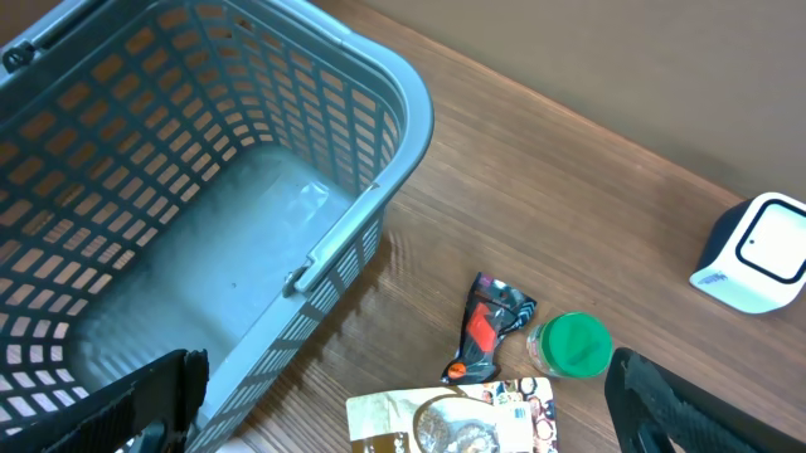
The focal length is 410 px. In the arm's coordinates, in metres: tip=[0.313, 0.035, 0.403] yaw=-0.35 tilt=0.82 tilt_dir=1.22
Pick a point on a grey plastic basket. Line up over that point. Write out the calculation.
Grey plastic basket: at (414, 112)
Going straight down, the gripper lands at: (400, 380)
Error right in the image ~ 0.008 m
Error up in the image ~ 0.172 m
Image right, in the arm's axes = (cos(yaw), sin(yaw)) = (cos(-0.35), sin(-0.35)) = (0.939, -0.343)
Image up, in the arm's axes = (-sin(yaw), cos(yaw)) = (0.343, 0.939)
Move = error right * image right + error up * image up = 0.008 * (0.939, -0.343) + 0.172 * (0.343, 0.939) = (0.067, 0.159) m
Target = tip + move = (0.313, 0.035) + (0.067, 0.159) = (0.380, 0.194) m
Length of the move = sqrt(0.067**2 + 0.159**2) = 0.173 m
Lined up before the move (within 0.02 m)? 0.173 >= 0.02, so no
